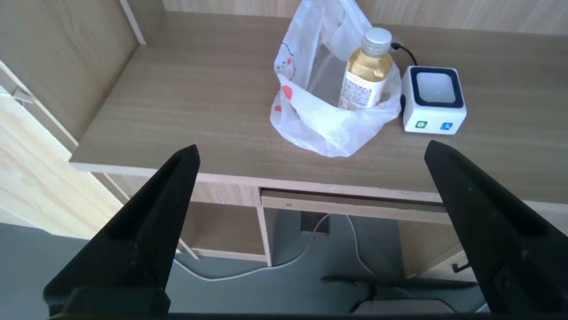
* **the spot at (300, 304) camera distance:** 1.002 meters
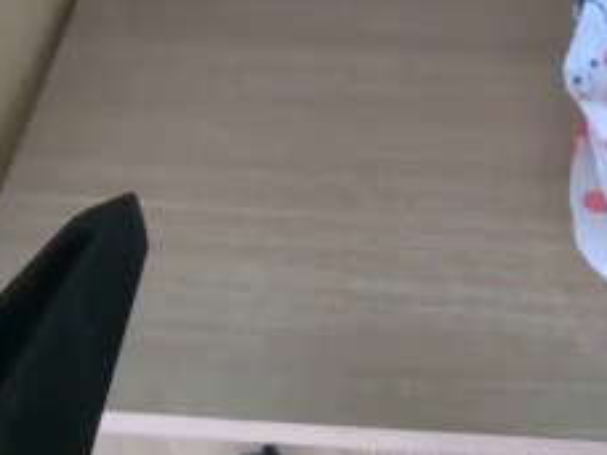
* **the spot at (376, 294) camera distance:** 0.472 meters
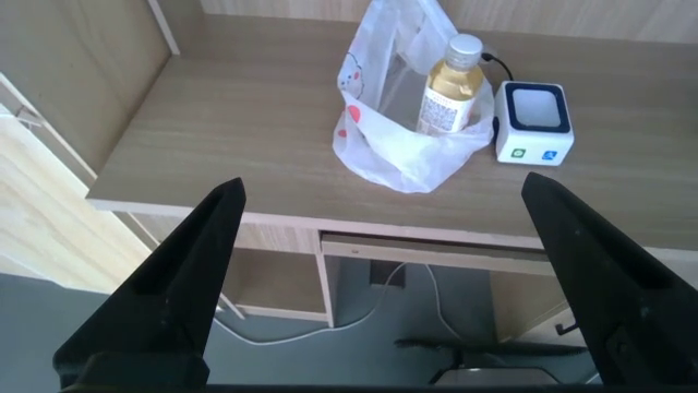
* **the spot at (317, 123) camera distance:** 0.569 meters
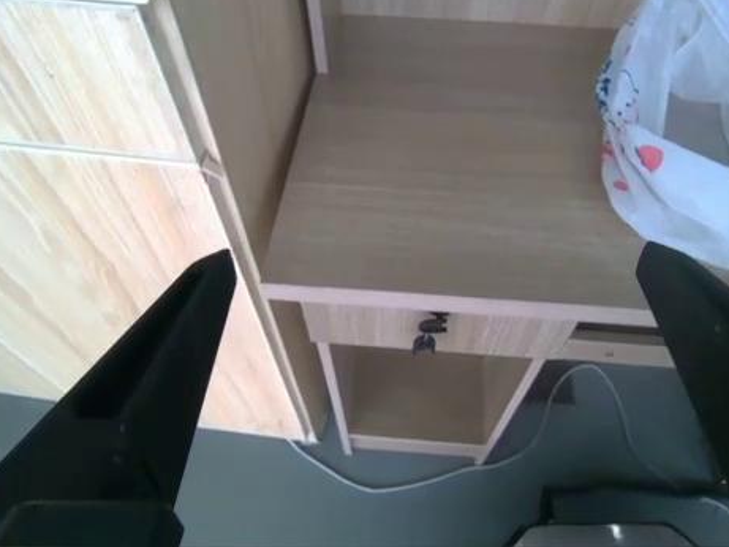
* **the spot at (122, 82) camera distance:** 0.371 meters
